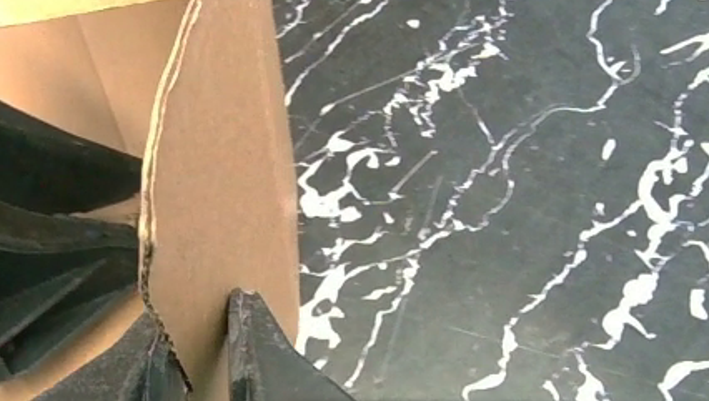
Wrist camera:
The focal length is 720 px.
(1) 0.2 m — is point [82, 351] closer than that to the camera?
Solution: No
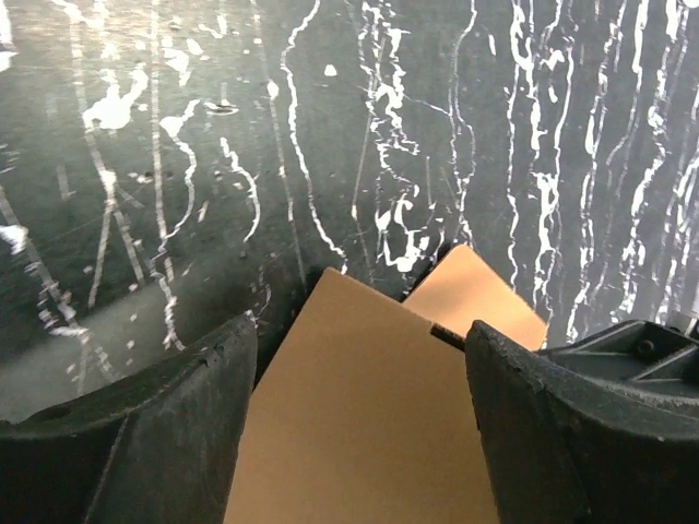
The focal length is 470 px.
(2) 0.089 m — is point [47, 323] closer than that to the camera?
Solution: No
